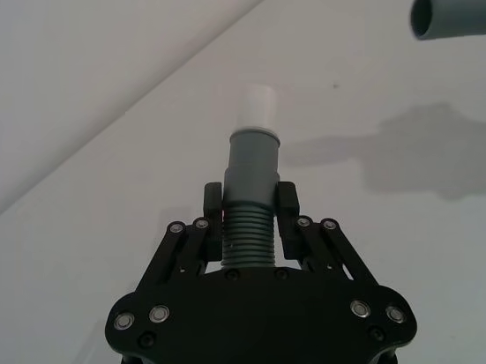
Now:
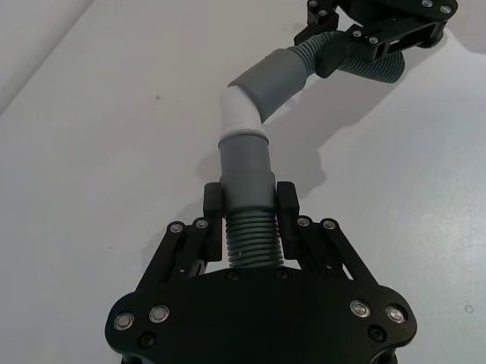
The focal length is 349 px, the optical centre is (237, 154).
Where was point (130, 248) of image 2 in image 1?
hidden
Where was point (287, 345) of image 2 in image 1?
on the gripper
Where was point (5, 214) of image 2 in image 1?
[177, 159]
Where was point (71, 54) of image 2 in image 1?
[260, 28]
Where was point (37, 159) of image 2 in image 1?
[214, 117]
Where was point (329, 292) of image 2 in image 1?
on the gripper
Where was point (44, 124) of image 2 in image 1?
[225, 86]
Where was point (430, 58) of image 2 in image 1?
out of view
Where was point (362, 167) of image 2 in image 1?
out of view
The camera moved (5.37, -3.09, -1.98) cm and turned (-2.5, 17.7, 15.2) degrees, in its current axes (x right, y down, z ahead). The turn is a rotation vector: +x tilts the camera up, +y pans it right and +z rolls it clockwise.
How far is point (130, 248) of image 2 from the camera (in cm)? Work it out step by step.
Same point in image 1: hidden, so can't triangulate
Depth ≈ 25.1 cm
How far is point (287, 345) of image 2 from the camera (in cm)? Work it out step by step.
Same point in image 1: it moves with the camera, so can't triangulate
Depth ≈ 9.0 cm
